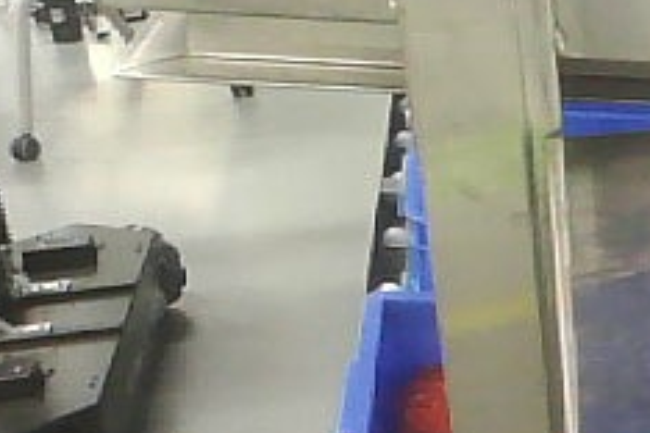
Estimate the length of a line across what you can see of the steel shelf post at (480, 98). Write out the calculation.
Physical span ≈ 6.4 cm
Endpoints: (411, 105), (561, 90)
Span in pixels = √((561 − 411)² + (105 − 90)²) = 151 px
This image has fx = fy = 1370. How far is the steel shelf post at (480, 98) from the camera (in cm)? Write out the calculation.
Distance = focal length × physical span / span in pixels = 1370 × 6.4 / 151 = 58.1 cm
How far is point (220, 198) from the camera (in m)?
2.614
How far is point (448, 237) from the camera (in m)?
0.599
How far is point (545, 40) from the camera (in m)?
0.577
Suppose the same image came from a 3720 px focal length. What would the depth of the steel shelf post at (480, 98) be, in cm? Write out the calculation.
Distance = focal length × physical span / span in pixels = 3720 × 6.4 / 151 = 157.7 cm
